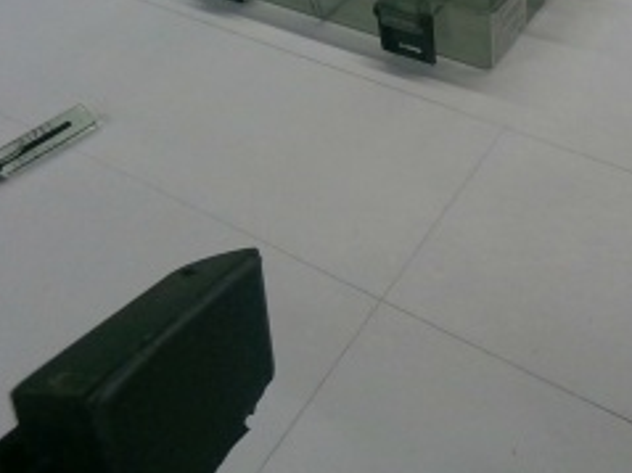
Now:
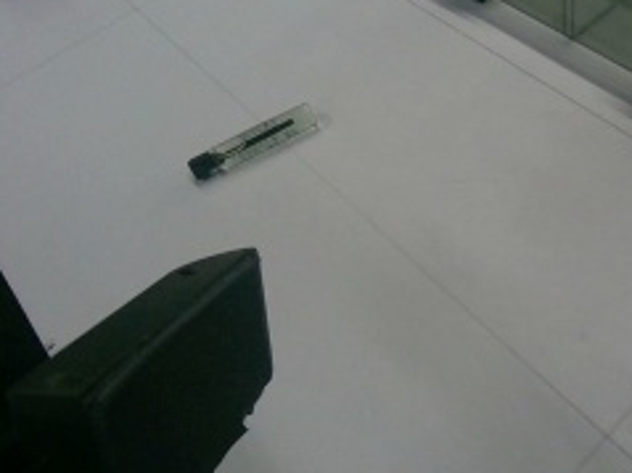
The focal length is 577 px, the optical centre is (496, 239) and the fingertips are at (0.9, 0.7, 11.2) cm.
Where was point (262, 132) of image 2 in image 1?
[39, 136]
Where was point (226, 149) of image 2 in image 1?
[1, 156]
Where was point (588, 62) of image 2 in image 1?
[340, 34]
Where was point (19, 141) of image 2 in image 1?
out of view
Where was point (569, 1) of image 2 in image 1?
out of view
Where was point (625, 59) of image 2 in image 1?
[369, 26]
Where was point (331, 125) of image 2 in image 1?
[111, 122]
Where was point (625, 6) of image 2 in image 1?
out of view
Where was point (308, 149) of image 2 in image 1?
[90, 145]
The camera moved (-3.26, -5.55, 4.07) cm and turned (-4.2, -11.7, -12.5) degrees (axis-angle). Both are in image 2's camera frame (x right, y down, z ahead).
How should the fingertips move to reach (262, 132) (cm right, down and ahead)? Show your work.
Match in image 1: (39, 136)
Lens distortion: small
Corrected for the turn = (39, 136) rotated by (4.2, 11.7, 12.5) degrees = (231, 32)
Parallax in y = 32 − 132 = -100 px
Pixels from centre = 32 − 239 = -207 px
Depth = (focal length × move down − pixels from centre × move ahead) / parallax = (577 × (-5.55) − (-207) × 4.07) / (-100) = (-3202.35 − (-842.49)) / (-100) = -2359.86 / (-100) = 23.6 cm
Right of the camera = (x − centre x) × depth / focal length = (262 − 496) × 23.6 / 577 = -9.6 cm
Down from the camera = (y − centre y) × depth / focal length = (132 − 239) × 23.6 / 577 = -4.4 cm
Offset = (right, down, depth) − fingertips = (-9.6, -4.4, 23.6) − (0.9, 0.7, 11.2) = (-10.5, -5.1, 12.4) cm
Is that point where the fingertips would close? no
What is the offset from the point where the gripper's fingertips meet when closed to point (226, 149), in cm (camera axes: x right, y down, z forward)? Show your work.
Match in image 1: (1, 156)
Lens distortion: small
Corrected for the turn = (1, 156) rotated by (4.2, 11.7, 12.5) degrees = (199, 44)
Parallax in y = 44 − 149 = -105 px
Pixels from centre = 44 − 239 = -195 px
Depth = (focal length × move down − pixels from centre × move ahead) / parallax = (577 × (-5.55) − (-195) × 4.07) / (-105) = (-3202.35 − (-793.65)) / (-105) = -2408.7 / (-105) = 22.9 cm
Right of the camera = (x − centre x) × depth / focal length = (226 − 496) × 22.9 / 577 = -10.7 cm
Down from the camera = (y − centre y) × depth / focal length = (149 − 239) × 22.9 / 577 = -3.6 cm
Offset = (right, down, depth) − fingertips = (-10.7, -3.6, 22.9) − (0.9, 0.7, 11.2) = (-11.6, -4.3, 11.7) cm
Is that point where the fingertips would close? no
